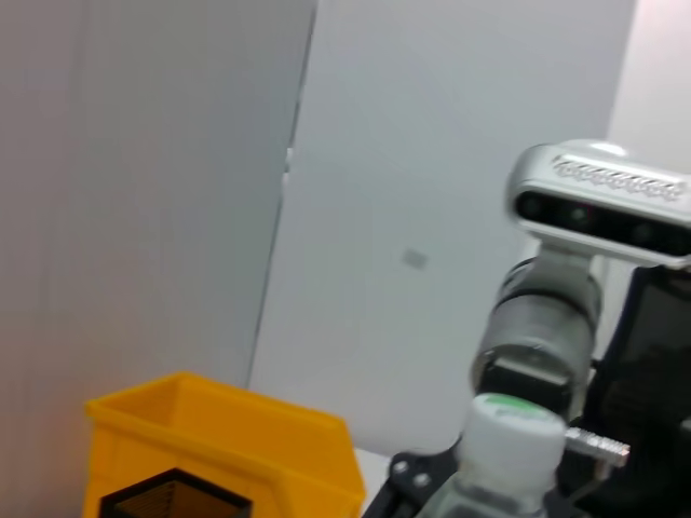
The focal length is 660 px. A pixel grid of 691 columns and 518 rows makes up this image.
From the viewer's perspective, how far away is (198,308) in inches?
29.73

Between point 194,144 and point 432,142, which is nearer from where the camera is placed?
point 194,144

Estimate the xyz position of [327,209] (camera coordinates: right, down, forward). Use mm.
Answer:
(-14, -70, 892)

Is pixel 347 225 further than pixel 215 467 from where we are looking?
Yes

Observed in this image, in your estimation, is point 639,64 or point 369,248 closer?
point 369,248

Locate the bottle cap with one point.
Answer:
(517,426)

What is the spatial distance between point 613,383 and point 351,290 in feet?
5.321

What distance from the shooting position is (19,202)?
1.614 ft

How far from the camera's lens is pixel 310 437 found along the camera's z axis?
61.3 centimetres

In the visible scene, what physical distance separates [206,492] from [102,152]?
293 millimetres

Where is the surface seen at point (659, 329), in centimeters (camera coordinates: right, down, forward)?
(105.5, 22.6, 218.5)

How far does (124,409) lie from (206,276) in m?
0.217

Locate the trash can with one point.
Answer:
(217, 442)

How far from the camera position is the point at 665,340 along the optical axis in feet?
7.102

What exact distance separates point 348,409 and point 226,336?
0.201m

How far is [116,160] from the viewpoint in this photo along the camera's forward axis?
1.899ft

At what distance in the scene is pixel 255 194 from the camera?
2.724 feet

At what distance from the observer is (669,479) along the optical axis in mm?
1762

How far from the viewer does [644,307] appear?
222.8 cm
